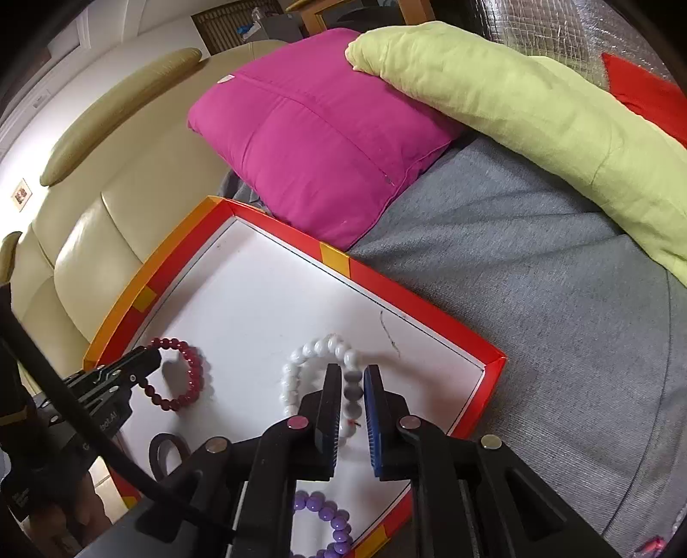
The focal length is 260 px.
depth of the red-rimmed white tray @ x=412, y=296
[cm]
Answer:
14.7 cm
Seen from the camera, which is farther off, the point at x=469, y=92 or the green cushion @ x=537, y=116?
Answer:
The point at x=469, y=92
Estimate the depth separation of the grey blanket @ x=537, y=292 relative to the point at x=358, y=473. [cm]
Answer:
3.1 cm
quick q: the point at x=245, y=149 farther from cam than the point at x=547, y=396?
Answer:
Yes
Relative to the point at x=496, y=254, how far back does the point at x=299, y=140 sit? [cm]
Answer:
5.3 cm
